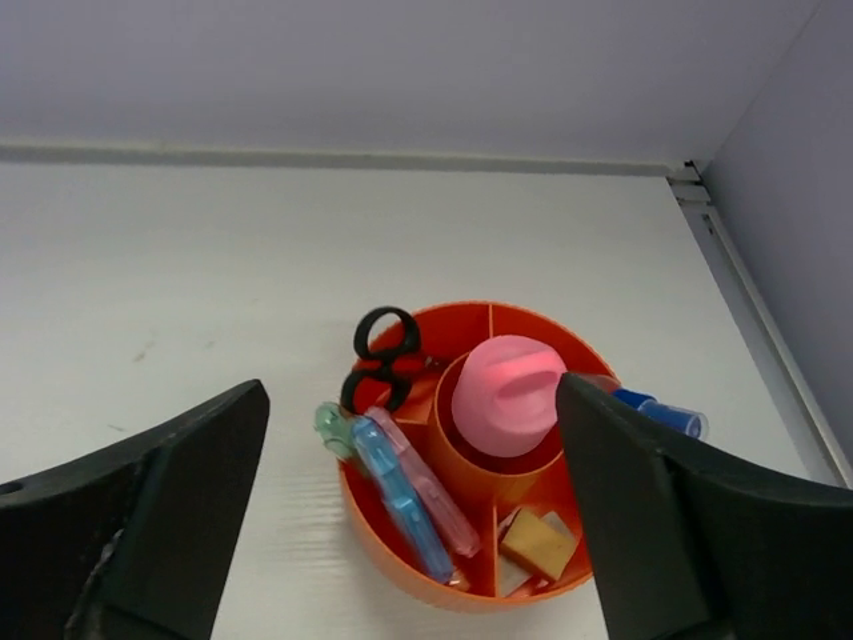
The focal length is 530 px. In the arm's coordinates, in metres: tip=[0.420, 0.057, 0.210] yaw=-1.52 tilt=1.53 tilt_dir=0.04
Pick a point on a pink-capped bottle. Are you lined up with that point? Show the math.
Pink-capped bottle: pixel (507, 392)
Spot straight below the gripper: (397, 498)
Gap right in the image ≈ 0.037 m
Gap up in the image ≈ 0.021 m
Image right, in the arm's axes = (cos(yaw), sin(yaw)) = (cos(-1.52), sin(-1.52)) = (0.051, -0.999)
Image up, in the arm's axes = (-sin(yaw), cos(yaw)) = (0.999, 0.051)
Move = gap right · image right + gap up · image up = 0.037 · (0.051, -0.999) + 0.021 · (0.999, 0.051) = (0.023, -0.036) m
Goal = tip + move = (0.420, 0.057) + (0.023, -0.036) = (0.443, 0.021) m
Distance to move = √(0.023² + (-0.036)²) = 0.043 m
Lined up (within 0.02 m)? 0.043 ≥ 0.02, so no
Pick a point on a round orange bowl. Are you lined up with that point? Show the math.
Round orange bowl: pixel (415, 571)
Spot straight below the gripper: (397, 498)
Gap right in the image ≈ 0.008 m
Gap up in the image ≈ -0.026 m
Image right, in the arm's axes = (cos(yaw), sin(yaw)) = (cos(-1.52), sin(-1.52)) = (0.051, -0.999)
Image up, in the arm's axes = (-sin(yaw), cos(yaw)) = (0.999, 0.051)
Move = gap right · image right + gap up · image up = 0.008 · (0.051, -0.999) + (-0.026) · (0.999, 0.051) = (-0.026, -0.009) m
Goal = tip + move = (0.420, 0.057) + (-0.026, -0.009) = (0.394, 0.048) m
Distance to move = √((-0.026)² + (-0.009)²) = 0.028 m
Lined up (within 0.02 m)? 0.028 ≥ 0.02, so no
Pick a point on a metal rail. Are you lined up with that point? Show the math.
Metal rail: pixel (768, 340)
Spot straight below the gripper: (397, 498)
Gap right in the image ≈ 0.309 m
Gap up in the image ≈ 0.176 m
Image right, in the arm's axes = (cos(yaw), sin(yaw)) = (cos(-1.52), sin(-1.52)) = (0.051, -0.999)
Image up, in the arm's axes = (-sin(yaw), cos(yaw)) = (0.999, 0.051)
Move = gap right · image right + gap up · image up = 0.309 · (0.051, -0.999) + 0.176 · (0.999, 0.051) = (0.192, -0.300) m
Goal = tip + move = (0.420, 0.057) + (0.192, -0.300) = (0.612, -0.243) m
Distance to move = √(0.192² + (-0.300)²) = 0.356 m
Lined up (within 0.02 m)? 0.356 ≥ 0.02, so no
